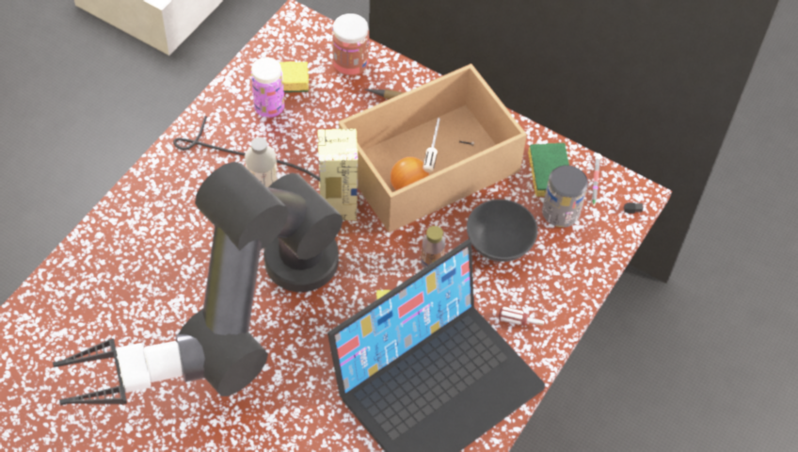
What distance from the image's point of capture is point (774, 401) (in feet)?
10.677

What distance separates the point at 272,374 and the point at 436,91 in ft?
2.160

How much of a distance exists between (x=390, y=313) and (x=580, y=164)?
0.598 meters

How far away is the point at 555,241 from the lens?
251.0cm

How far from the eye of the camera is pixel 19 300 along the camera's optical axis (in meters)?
2.398

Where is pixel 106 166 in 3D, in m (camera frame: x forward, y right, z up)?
(3.578, -0.798, 0.163)

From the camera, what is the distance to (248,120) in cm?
264.6

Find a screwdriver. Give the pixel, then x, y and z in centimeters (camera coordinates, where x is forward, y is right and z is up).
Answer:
(431, 153), at (250.7, 6.2, 13.8)

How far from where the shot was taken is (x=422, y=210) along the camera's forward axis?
251.1 centimetres

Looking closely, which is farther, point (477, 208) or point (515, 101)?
point (515, 101)

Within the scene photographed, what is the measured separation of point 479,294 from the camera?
244.0 centimetres

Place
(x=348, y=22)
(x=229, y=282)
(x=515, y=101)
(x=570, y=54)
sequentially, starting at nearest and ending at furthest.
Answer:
(x=229, y=282), (x=348, y=22), (x=570, y=54), (x=515, y=101)

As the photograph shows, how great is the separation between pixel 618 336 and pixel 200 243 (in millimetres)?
1295

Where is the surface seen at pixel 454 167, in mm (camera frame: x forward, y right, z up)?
(2451, 105, 110)

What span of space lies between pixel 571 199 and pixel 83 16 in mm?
1986

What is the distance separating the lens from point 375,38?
3.364m

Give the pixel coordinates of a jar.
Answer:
(350, 44)

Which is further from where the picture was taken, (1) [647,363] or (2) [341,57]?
(1) [647,363]

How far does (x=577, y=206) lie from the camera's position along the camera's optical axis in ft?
8.121
